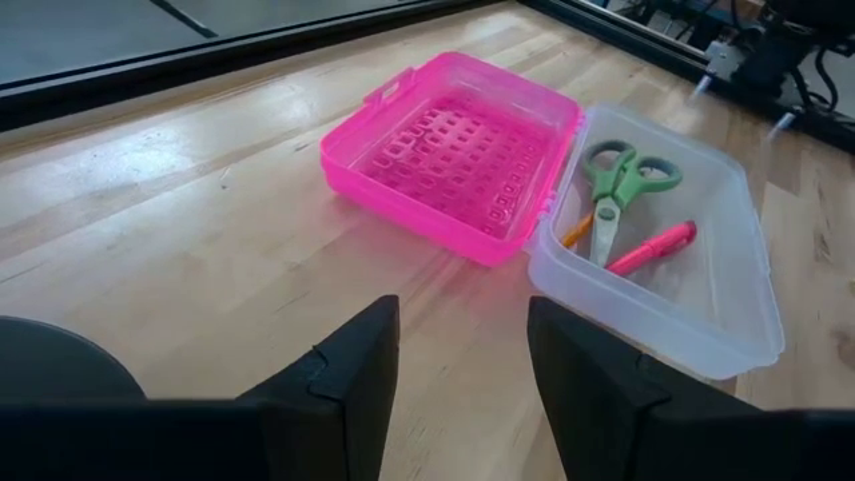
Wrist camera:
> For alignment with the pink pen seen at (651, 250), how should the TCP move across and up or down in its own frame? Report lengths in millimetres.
right by 133, down by 44
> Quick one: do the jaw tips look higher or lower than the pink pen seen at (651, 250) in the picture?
lower
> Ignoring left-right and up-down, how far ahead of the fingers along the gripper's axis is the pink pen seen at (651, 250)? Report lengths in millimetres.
166
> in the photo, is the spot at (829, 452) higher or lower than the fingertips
lower
